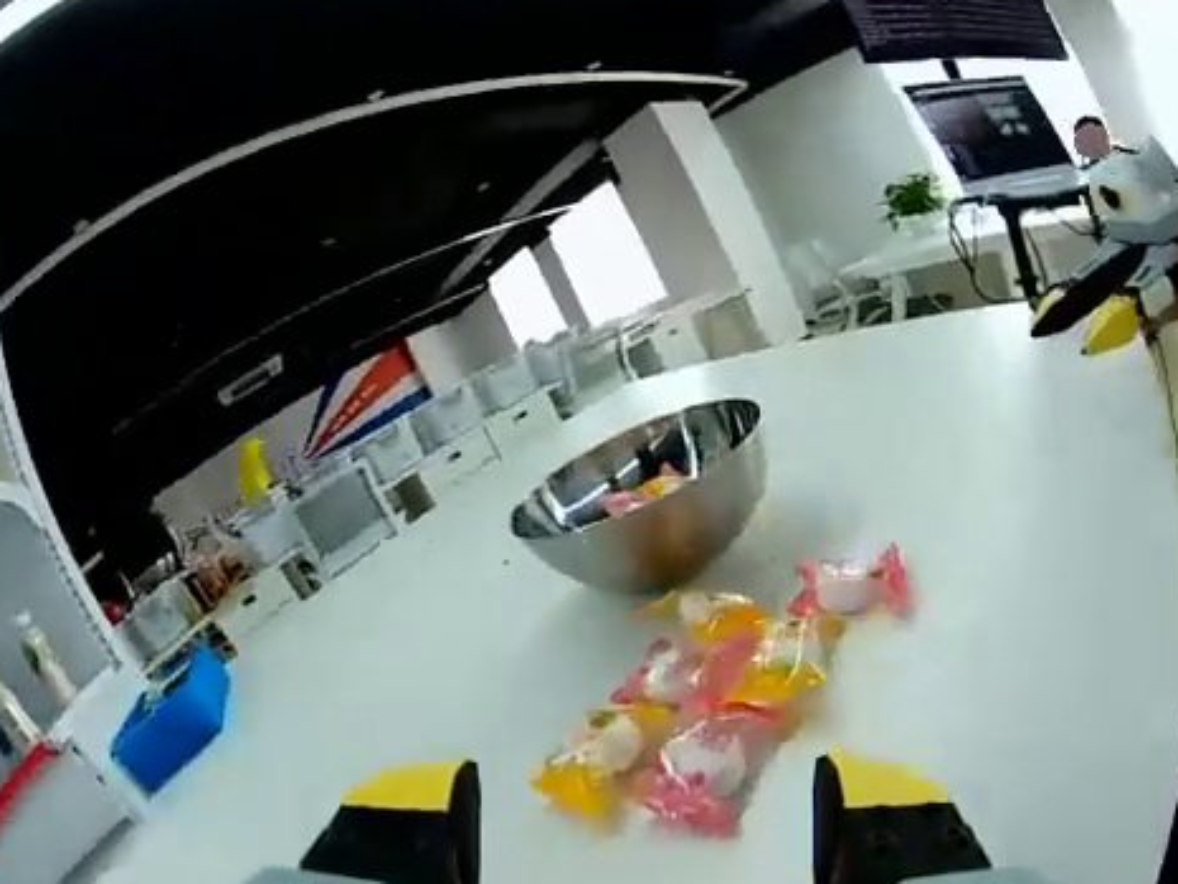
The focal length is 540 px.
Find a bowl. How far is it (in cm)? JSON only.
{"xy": [654, 548], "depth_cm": 31.6}
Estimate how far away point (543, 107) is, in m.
3.070
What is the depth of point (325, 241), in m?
3.291
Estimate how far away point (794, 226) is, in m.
4.515
